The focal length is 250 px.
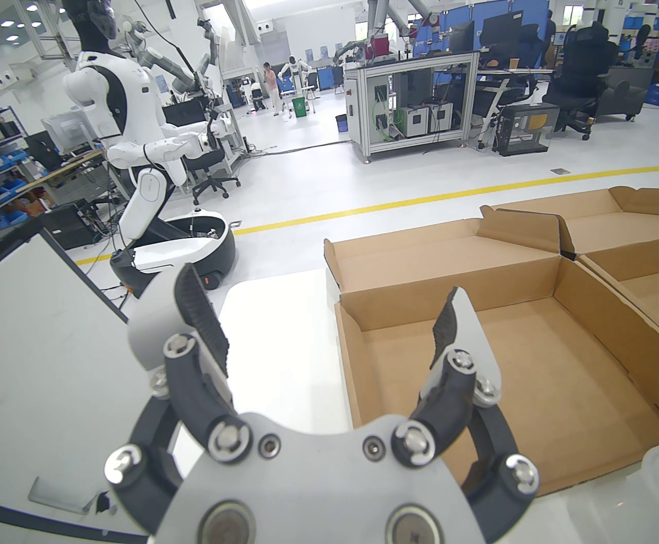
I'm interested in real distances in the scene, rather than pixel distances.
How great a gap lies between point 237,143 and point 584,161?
13.443ft

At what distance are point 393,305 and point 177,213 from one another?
9.738 ft

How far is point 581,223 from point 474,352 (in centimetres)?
60.4

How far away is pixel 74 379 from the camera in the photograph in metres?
0.390

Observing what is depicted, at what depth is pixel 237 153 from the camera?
348.9cm

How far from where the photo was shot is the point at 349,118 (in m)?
2.887

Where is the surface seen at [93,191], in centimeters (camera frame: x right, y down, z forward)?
(-277.8, -102.9, 285.5)

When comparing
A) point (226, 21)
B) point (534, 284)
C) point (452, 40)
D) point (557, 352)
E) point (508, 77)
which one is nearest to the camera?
point (557, 352)

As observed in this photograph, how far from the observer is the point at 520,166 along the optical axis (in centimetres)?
213.3

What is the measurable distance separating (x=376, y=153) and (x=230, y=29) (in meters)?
4.504

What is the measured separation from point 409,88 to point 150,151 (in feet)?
9.344

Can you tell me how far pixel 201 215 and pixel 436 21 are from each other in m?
2.991

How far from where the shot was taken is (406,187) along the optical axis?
7.145 feet

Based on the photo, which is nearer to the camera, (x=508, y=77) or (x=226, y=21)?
(x=508, y=77)

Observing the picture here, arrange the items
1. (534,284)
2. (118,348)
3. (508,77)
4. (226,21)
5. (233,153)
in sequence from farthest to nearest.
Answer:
(226,21) > (233,153) > (508,77) > (118,348) > (534,284)

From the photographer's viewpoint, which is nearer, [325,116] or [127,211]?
[127,211]

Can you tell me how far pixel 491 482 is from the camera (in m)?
0.059

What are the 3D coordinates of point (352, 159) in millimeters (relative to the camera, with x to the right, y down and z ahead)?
(382, -1379, 2922)

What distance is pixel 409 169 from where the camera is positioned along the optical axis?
2.436 metres

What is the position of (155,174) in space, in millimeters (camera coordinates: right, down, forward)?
(-858, -522, 1242)

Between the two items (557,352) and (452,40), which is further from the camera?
(452,40)

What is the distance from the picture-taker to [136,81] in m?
1.057

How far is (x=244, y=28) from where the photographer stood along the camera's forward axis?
457.2 centimetres
